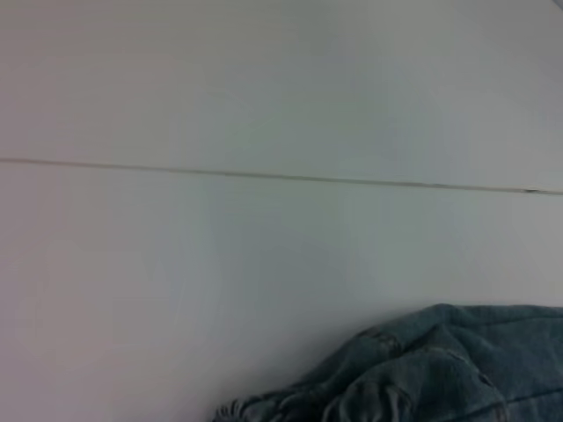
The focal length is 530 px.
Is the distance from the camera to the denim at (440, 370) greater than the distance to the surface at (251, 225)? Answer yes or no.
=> no
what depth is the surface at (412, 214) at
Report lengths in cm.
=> 40.3 centimetres
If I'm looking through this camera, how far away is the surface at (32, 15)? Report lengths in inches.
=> 15.8 inches
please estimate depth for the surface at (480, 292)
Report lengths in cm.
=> 37.2 centimetres
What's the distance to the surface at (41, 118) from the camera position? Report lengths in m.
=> 0.335 metres
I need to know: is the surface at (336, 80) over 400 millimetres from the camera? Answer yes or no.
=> yes
